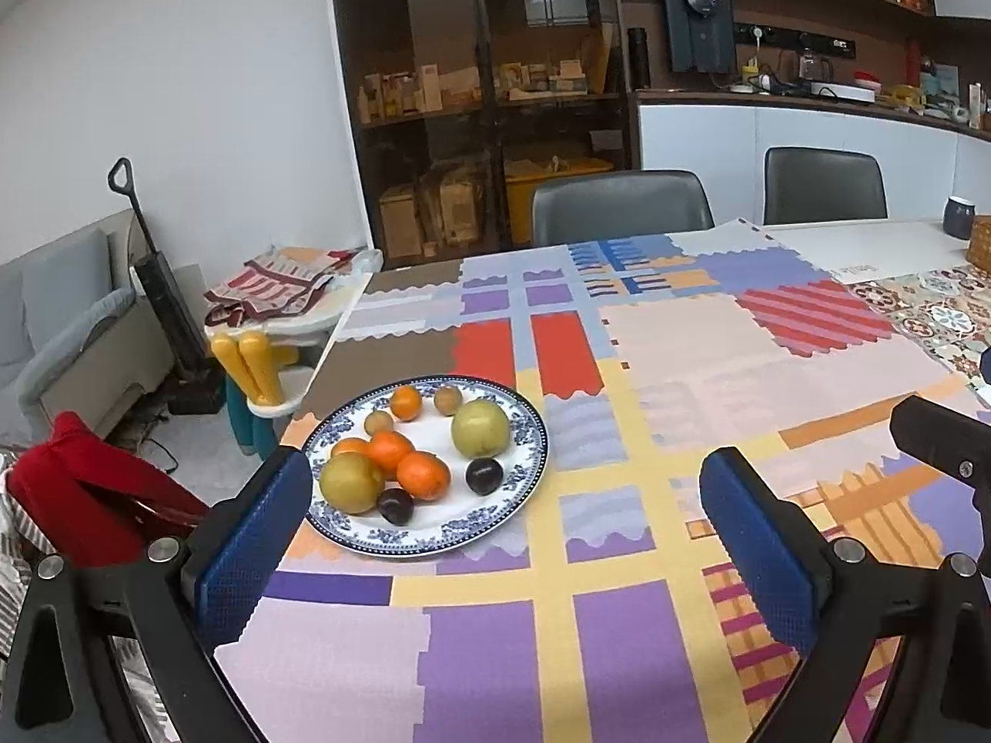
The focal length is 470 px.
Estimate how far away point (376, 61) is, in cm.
126.6
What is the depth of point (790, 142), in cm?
123.3
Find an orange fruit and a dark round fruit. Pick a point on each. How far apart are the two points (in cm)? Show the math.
Orange fruit: at (423, 475), depth ≈ 32.4 cm
Dark round fruit: at (483, 475), depth ≈ 33.5 cm
Difference across the image ≈ 4.2 cm
Depth difference = 33.5 − 32.4 = 1.1 cm
Distance = √(difference across the image² + depth difference²) = √(4.2² + 1.1²) = 4.3 cm
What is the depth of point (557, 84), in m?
1.348
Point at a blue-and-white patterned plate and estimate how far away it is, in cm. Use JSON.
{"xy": [444, 524], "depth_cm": 31.1}
